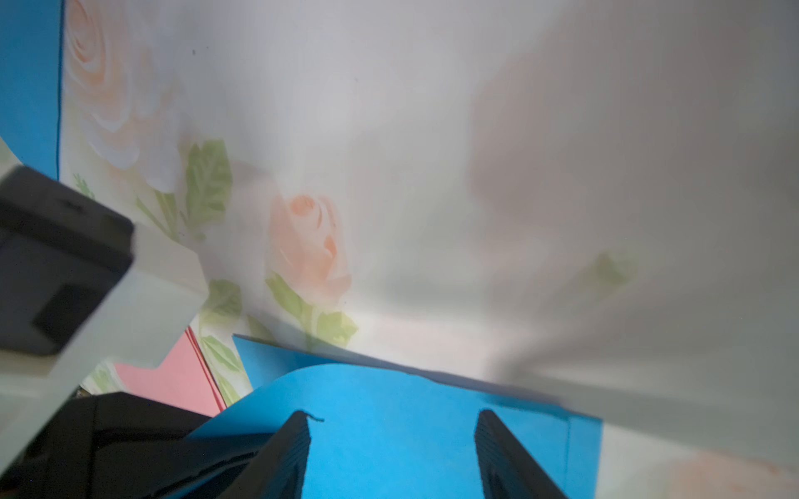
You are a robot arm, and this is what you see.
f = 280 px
[INFO] Image up/down needed from the gripper's centerline for the half-hidden bright blue paper sheet at (x=392, y=442): down
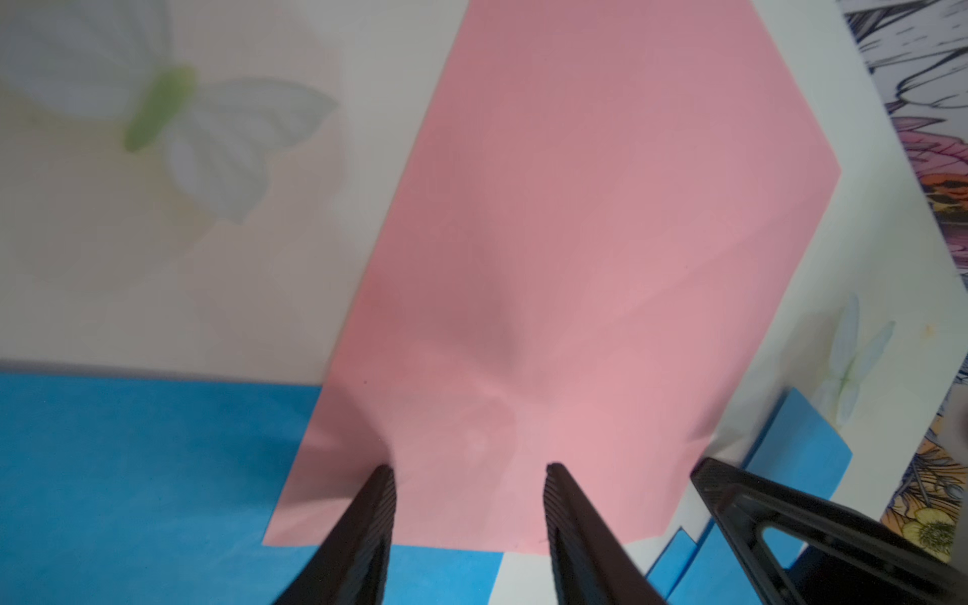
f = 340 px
[INFO] Image up/down needed from the gripper's centerline for the printed butterfly at (x=85, y=53): up
